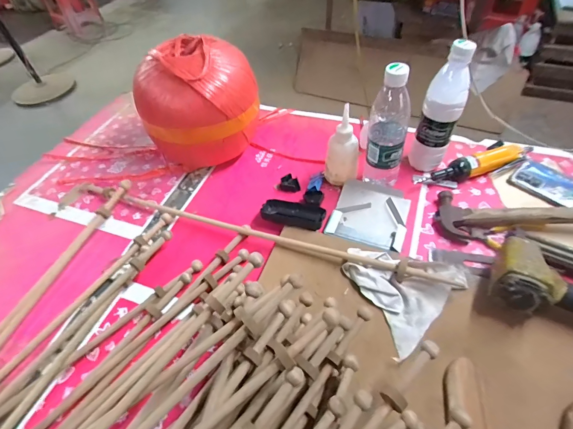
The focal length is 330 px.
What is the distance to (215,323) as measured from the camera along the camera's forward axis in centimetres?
44.0

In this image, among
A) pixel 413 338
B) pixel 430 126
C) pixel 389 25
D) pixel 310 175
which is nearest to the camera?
pixel 413 338

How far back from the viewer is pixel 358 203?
595 millimetres

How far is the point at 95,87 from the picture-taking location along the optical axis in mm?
2038

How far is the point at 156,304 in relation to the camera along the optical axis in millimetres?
482

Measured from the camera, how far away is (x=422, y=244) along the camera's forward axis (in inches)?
21.23

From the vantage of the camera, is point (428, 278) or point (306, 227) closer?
point (428, 278)

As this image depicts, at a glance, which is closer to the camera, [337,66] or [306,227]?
[306,227]

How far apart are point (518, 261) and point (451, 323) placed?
0.375 ft

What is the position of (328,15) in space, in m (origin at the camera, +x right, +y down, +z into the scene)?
(0.203, -0.975, 1.625)

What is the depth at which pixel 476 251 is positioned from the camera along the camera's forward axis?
52.0 centimetres

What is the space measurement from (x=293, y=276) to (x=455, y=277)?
0.25m

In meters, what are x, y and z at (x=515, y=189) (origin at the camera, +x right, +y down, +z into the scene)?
(0.404, -0.043, 0.588)

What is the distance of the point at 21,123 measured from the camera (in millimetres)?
2005

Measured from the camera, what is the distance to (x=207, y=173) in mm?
676

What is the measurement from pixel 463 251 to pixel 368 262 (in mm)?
160

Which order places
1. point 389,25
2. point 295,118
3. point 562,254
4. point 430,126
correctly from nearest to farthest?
point 562,254
point 430,126
point 295,118
point 389,25

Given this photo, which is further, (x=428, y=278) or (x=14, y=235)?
(x=14, y=235)

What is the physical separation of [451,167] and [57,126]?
2322 millimetres

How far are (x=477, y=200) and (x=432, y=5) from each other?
1344 millimetres

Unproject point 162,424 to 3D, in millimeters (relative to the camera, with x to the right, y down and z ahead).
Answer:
(-151, 257, 407)

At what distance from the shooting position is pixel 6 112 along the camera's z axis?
77.82 inches

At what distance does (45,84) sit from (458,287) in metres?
2.44
